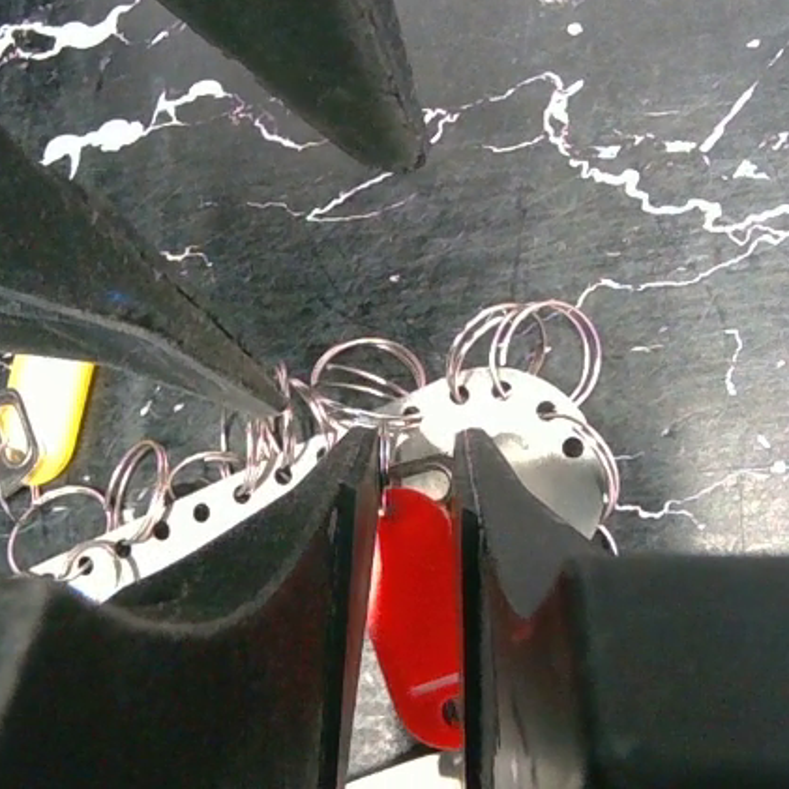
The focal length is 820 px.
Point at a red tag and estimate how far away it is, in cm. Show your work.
Pixel: (415, 600)
Opposite edges: (415, 491), (415, 735)
Size in the image = 735 - 491 = 244 px
Actual size: about 4.4 cm
Depth = focal length * actual size / size in the image = 820 * 4.4 / 244 = 14.8 cm
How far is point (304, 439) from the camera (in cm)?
17.5
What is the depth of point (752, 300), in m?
0.163
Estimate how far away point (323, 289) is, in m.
0.185
